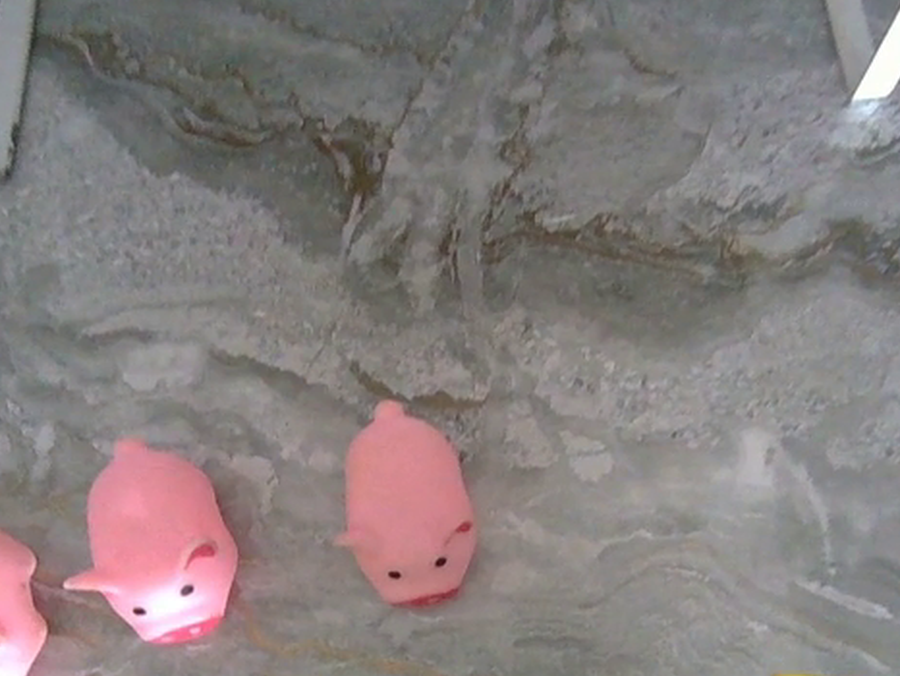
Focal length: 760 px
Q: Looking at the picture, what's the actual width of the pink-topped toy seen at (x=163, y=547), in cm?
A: 3.5 cm
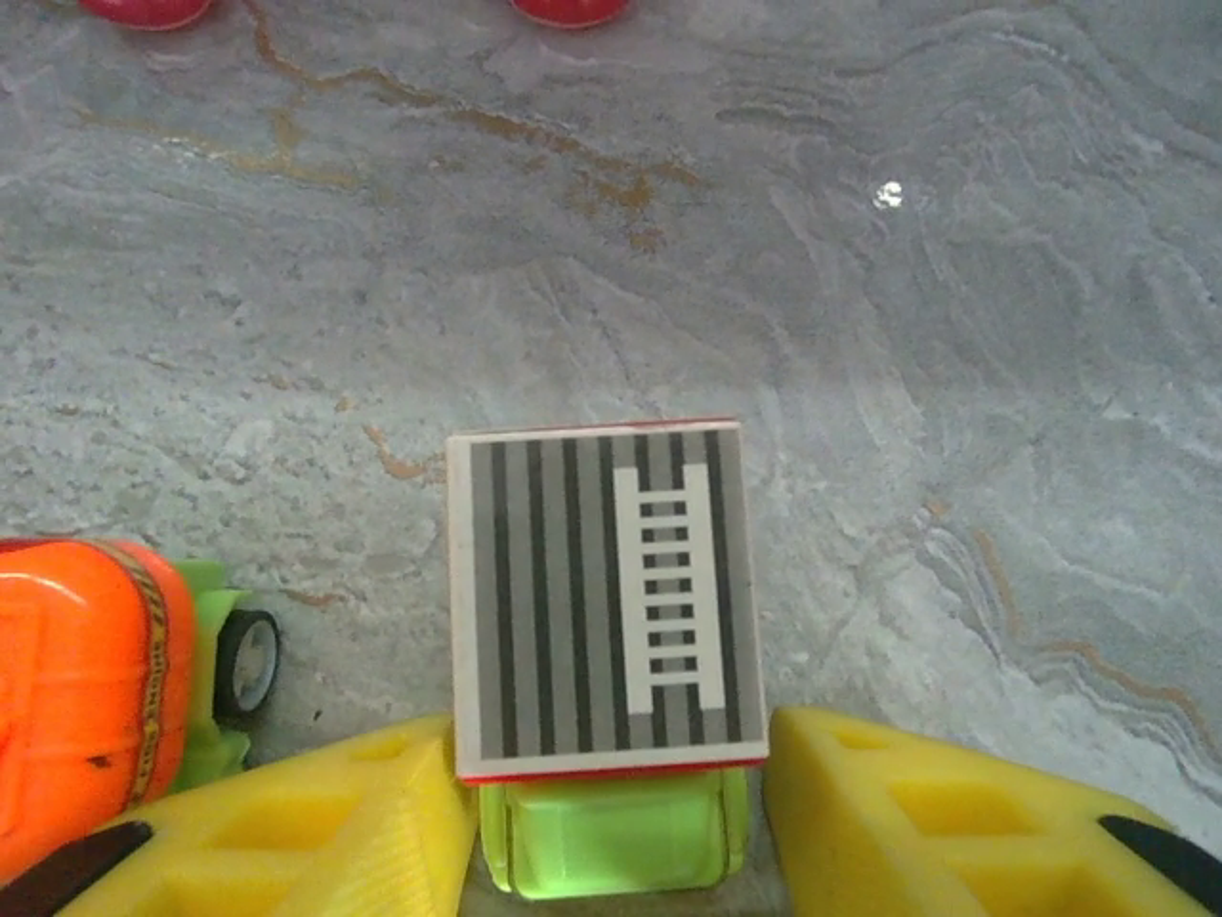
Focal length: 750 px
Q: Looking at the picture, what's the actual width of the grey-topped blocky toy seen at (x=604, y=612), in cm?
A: 2.9 cm
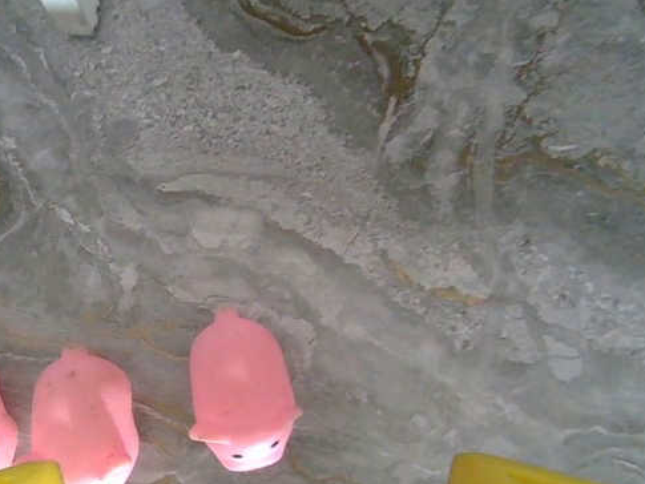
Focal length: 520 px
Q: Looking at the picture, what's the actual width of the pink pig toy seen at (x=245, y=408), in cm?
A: 3.0 cm
